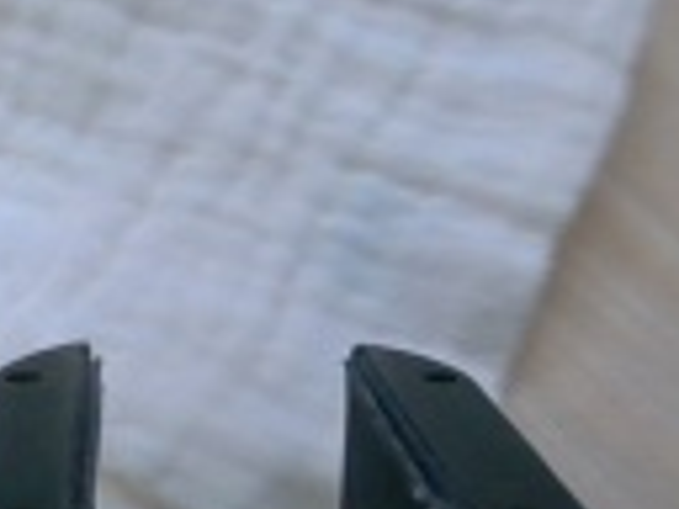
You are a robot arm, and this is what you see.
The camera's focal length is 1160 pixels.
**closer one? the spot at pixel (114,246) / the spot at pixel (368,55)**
the spot at pixel (114,246)

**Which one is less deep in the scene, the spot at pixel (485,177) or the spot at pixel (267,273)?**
the spot at pixel (267,273)

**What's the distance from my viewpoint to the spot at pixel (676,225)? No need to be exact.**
16 centimeters

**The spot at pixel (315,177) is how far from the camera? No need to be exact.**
14 centimeters

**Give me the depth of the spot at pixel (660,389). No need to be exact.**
14 centimeters

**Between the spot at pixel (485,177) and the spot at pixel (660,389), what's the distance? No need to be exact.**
3 centimeters

